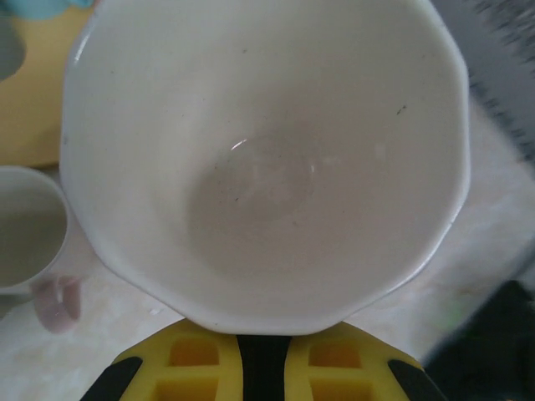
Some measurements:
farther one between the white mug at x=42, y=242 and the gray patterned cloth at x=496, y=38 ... The gray patterned cloth
